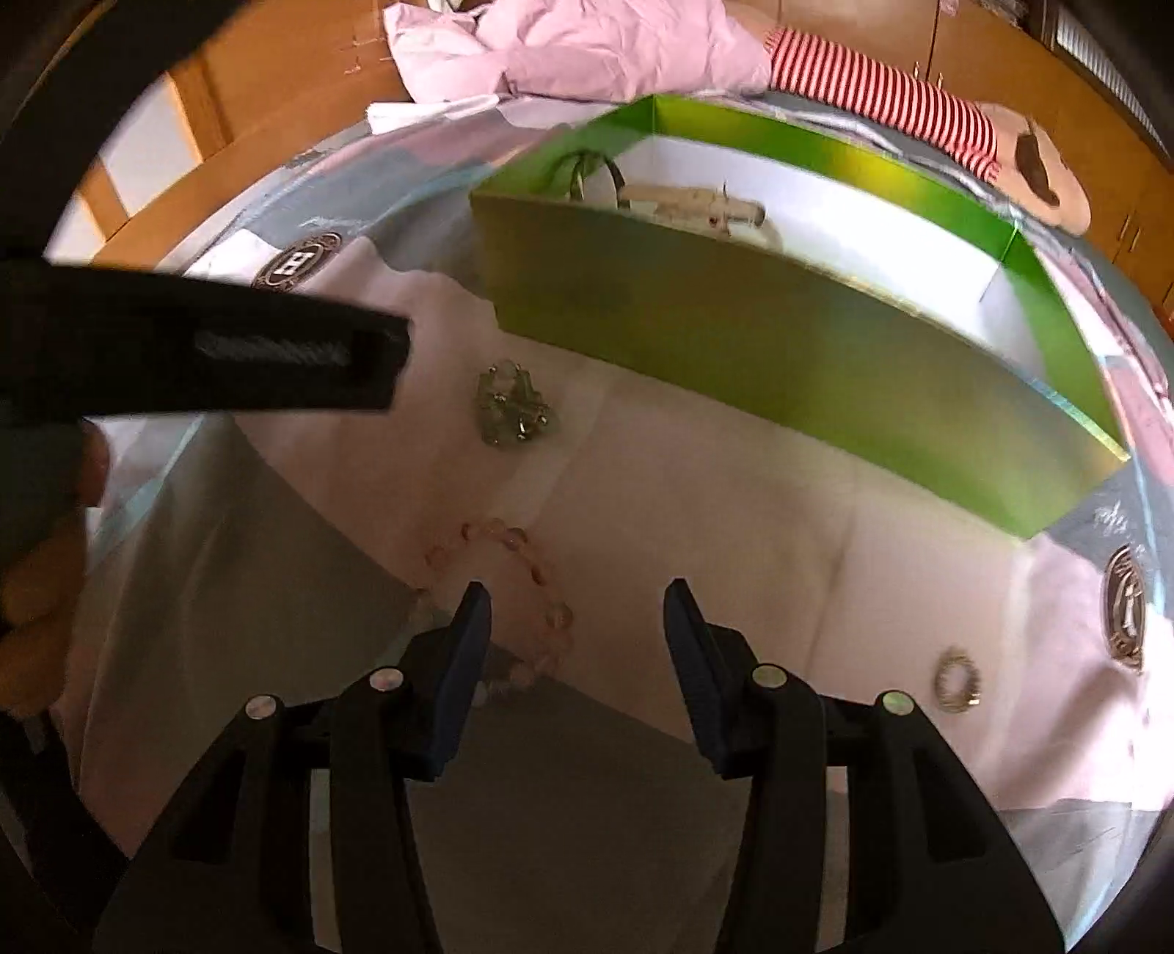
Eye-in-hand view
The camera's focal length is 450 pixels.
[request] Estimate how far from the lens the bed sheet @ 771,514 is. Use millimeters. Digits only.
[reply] 145
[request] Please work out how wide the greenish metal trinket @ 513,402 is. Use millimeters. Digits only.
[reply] 25
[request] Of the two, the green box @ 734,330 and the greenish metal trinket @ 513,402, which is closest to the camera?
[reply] green box
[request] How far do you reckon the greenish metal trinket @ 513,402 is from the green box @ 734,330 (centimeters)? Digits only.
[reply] 8
